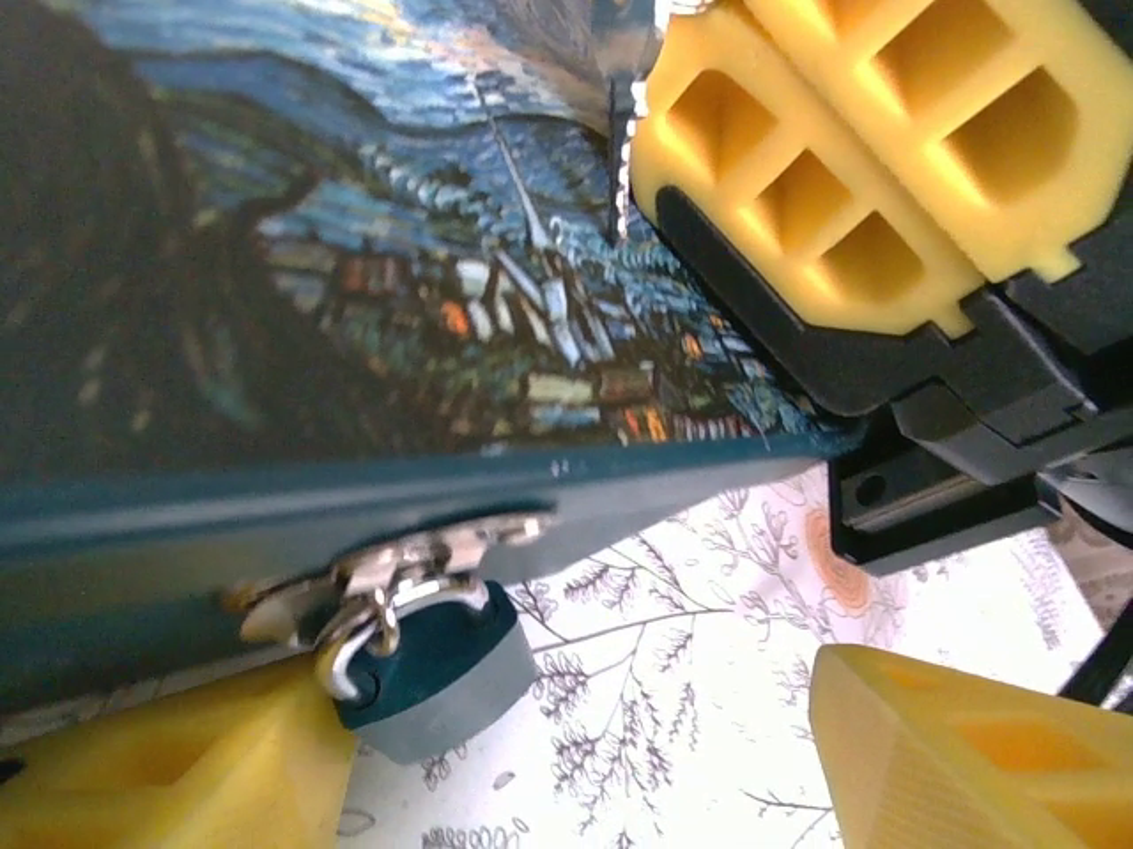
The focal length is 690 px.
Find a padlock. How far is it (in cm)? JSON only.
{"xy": [462, 664], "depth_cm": 7.7}
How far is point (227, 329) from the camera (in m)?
0.044
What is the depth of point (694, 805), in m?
0.151
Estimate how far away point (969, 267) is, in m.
0.073
